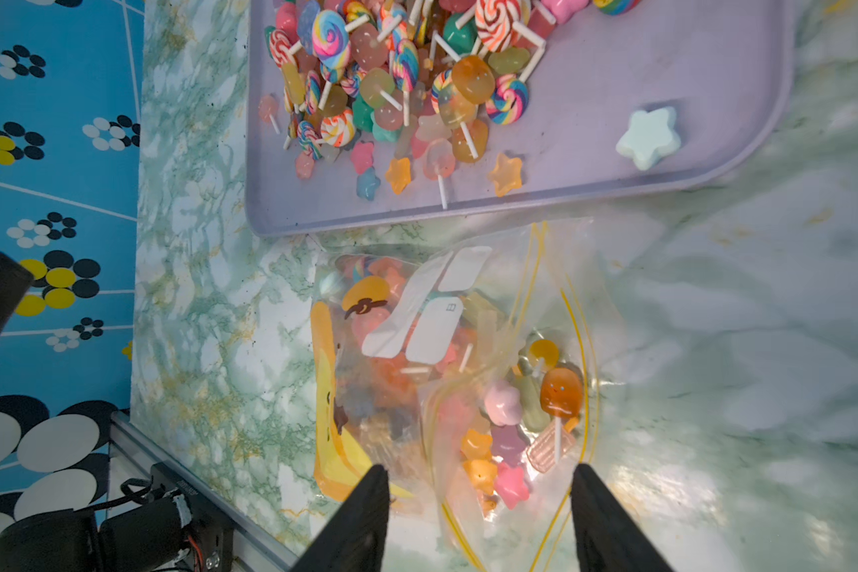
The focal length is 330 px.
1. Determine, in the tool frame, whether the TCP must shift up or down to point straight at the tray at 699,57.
In the tool frame, the vertical direction toward the tray at 699,57 is up.
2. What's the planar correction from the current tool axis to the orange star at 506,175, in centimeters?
Shift 1.8 cm to the right and 6.0 cm up.
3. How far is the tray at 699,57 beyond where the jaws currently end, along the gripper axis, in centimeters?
Around 10.7 cm forward.
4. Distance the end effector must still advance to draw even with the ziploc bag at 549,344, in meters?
I'd say 0.079 m.
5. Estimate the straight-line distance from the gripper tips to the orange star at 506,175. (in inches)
Approximately 5.5 in.
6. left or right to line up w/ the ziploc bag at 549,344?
From what I can see, right.
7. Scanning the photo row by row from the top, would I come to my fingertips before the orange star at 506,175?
No.
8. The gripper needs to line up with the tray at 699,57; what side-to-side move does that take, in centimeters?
Around 9.6 cm to the right.
